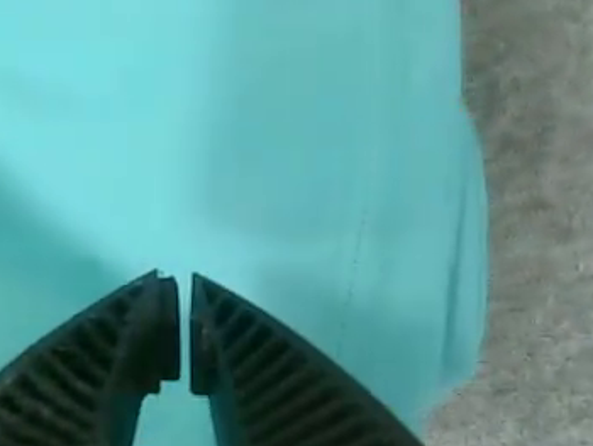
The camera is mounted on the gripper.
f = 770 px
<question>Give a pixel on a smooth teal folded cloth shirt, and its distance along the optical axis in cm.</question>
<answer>34,51, 15.7 cm</answer>
